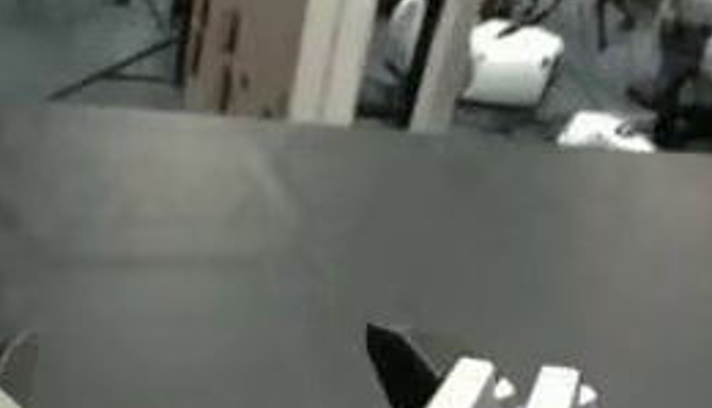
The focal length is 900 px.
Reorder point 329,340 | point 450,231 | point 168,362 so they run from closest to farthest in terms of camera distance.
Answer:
1. point 168,362
2. point 329,340
3. point 450,231

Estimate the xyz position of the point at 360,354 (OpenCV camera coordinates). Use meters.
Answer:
(0.000, 0.073, 0.453)

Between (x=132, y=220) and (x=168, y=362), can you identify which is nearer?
(x=168, y=362)

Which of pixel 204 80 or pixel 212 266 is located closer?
pixel 212 266

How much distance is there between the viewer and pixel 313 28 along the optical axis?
1.39 m

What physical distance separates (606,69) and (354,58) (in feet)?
8.55

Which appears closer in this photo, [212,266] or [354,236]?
[212,266]

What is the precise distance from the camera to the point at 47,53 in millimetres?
2822

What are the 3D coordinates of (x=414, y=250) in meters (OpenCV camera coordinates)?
(0.032, 0.027, 0.554)

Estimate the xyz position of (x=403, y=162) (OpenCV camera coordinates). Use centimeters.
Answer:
(3.1, -3.0, 65.4)

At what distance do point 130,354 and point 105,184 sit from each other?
0.15 metres

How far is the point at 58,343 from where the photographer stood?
0.40 m

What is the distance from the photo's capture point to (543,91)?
10.733 ft

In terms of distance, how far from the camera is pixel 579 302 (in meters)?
0.55

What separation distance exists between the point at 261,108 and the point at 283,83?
119mm

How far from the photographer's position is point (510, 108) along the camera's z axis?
10.540ft

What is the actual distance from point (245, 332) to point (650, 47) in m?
4.07

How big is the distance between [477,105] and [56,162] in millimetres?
2724

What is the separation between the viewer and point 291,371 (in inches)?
16.88

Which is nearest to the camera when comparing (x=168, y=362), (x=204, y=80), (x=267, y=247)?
(x=168, y=362)

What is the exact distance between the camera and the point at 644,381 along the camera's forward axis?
1.628 feet

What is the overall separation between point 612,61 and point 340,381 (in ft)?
12.18

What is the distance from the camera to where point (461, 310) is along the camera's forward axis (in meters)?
0.51
